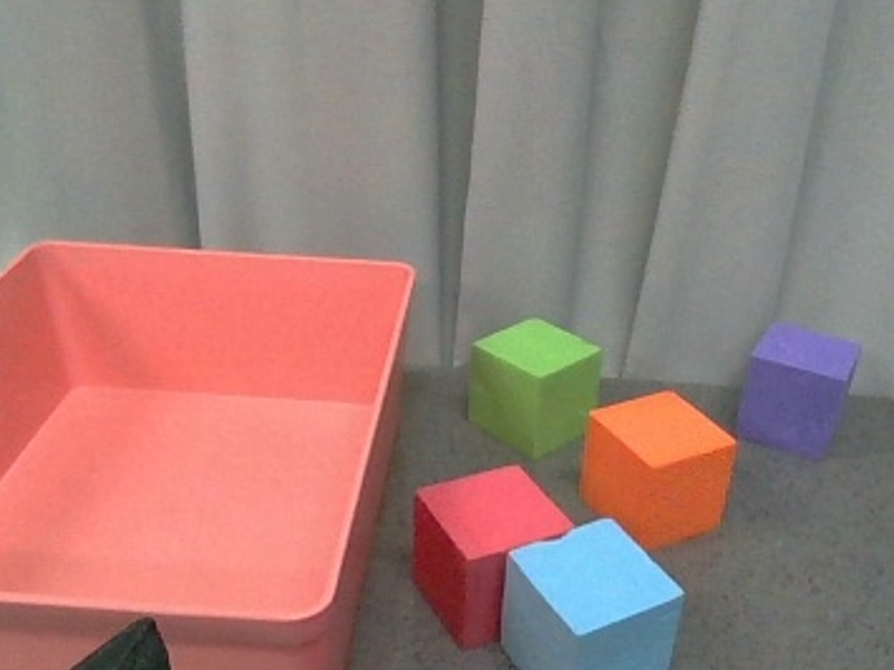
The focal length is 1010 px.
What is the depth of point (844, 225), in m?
0.667
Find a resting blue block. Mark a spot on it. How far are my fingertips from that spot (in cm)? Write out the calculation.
Where the fingertips would meet: pixel (592, 658), depth ≈ 10.2 cm
Resting blue block: pixel (588, 605), depth ≈ 43.1 cm
Ahead = object depth - fingertip depth = 43.1 - 10.2 = 32.9 cm
Right of the fingertips ≈ 3.2 cm
Down from the fingertips ≈ 3.7 cm
Straight-line distance = √(ahead² + right² + down²) = √(32.9² + 3.2² + 3.7²) = 33.3 cm
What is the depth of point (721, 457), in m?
0.549
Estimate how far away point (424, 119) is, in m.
0.643
